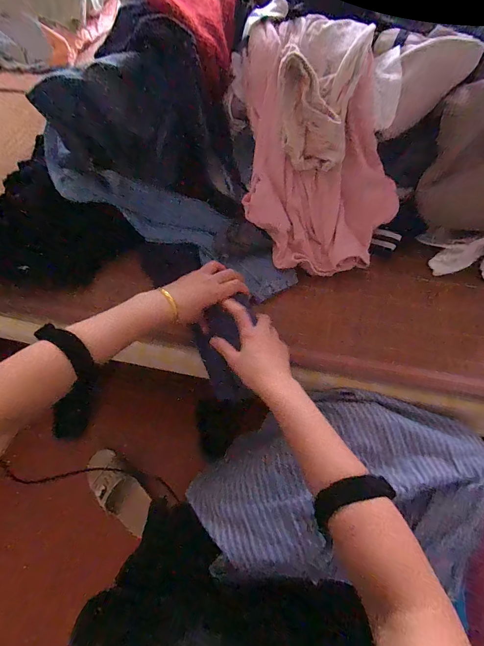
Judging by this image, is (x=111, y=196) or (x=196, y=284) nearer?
(x=196, y=284)

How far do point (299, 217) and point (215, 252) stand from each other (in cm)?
16.0

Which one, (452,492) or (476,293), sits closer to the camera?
(452,492)

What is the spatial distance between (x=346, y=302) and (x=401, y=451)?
240 mm

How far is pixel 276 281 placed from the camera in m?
0.54

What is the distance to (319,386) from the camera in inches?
18.65

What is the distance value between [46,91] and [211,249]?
0.34 m

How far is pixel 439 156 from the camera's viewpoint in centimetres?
51.5

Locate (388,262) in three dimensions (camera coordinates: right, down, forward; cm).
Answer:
(27.0, -11.1, 56.7)

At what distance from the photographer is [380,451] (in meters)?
0.42

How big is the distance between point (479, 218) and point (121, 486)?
0.96m

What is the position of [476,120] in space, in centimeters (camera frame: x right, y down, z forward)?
(37.2, -32.0, 48.6)

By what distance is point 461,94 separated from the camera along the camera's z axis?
1.567 ft

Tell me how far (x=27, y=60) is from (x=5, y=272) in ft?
3.23

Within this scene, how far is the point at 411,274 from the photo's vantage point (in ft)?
1.82

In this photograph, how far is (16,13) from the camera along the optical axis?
1028 millimetres

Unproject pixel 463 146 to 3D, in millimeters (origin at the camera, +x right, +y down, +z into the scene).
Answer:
(361, -287, 500)

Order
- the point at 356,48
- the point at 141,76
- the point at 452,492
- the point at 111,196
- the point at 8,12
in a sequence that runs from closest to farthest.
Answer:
the point at 452,492, the point at 356,48, the point at 141,76, the point at 111,196, the point at 8,12

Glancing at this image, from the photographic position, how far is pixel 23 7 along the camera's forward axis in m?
1.03

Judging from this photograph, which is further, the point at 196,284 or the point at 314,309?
the point at 314,309

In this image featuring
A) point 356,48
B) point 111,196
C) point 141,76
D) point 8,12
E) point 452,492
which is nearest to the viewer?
point 452,492

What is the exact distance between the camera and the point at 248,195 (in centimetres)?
53.2

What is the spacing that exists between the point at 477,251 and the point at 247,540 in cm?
57.5
